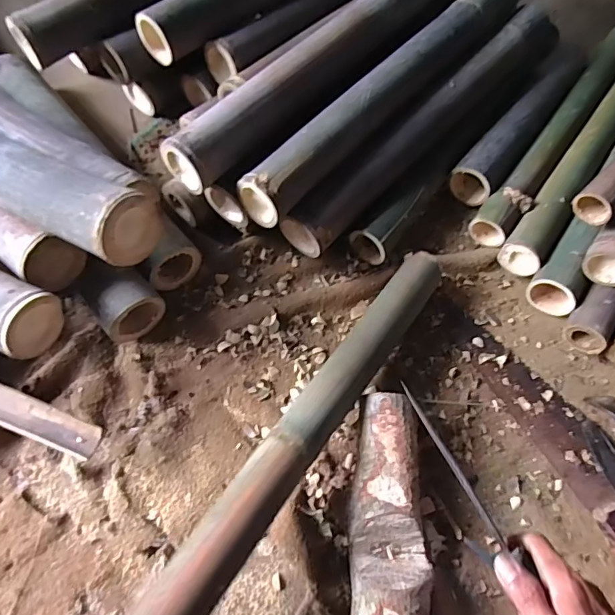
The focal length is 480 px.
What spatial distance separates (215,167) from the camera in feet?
2.00

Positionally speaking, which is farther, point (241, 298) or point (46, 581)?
point (241, 298)

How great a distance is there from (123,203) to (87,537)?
364 mm

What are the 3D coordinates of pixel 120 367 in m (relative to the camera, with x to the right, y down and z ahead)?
(-0.238, 0.076, 0.631)

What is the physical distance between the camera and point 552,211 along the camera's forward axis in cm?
69.1

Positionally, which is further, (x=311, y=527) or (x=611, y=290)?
(x=611, y=290)

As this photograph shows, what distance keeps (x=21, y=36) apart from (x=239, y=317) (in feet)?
1.62

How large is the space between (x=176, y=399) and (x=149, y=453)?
2.77 inches

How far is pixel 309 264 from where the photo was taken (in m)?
0.71

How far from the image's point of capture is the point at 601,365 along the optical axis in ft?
2.14

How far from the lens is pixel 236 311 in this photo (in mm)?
672

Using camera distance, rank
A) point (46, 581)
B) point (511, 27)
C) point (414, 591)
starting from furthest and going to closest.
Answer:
point (511, 27) > point (46, 581) > point (414, 591)

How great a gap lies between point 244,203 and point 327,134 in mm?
143

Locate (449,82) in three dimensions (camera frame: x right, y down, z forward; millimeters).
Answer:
(222, -352, 735)

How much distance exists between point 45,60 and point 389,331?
0.62 meters

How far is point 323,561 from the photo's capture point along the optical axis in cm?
54.5

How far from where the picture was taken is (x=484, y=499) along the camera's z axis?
571 mm

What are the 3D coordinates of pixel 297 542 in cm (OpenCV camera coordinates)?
(-1.1, 25.8, 53.2)

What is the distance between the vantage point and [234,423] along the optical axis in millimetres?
605

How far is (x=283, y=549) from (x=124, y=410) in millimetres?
254

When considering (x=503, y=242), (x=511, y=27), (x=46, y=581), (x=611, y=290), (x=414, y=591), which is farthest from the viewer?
(x=511, y=27)

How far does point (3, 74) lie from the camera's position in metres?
0.78

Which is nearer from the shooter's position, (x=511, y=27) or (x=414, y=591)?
(x=414, y=591)
